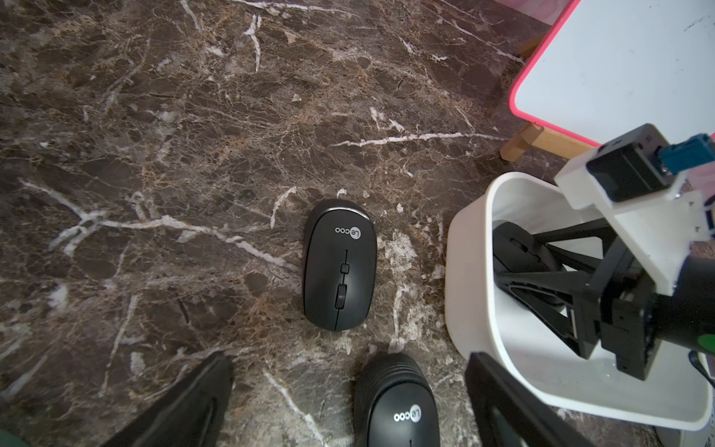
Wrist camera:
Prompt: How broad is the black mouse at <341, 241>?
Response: 5.5 centimetres

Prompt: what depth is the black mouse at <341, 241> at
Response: 18.8 centimetres

